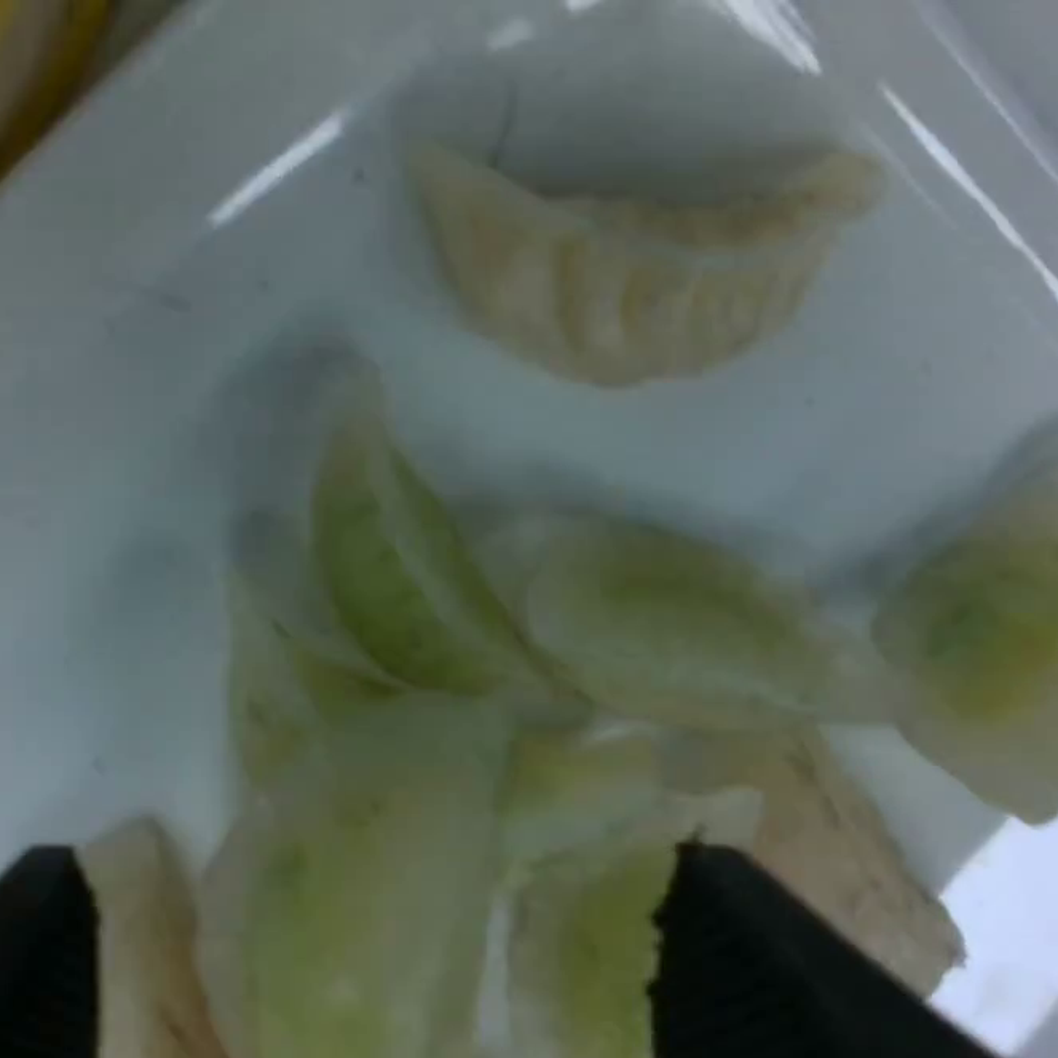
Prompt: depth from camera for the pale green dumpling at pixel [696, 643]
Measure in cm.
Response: 17.6 cm

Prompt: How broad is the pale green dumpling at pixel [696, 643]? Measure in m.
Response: 0.023 m

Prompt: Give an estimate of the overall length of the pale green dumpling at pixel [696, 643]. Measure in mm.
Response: 49 mm

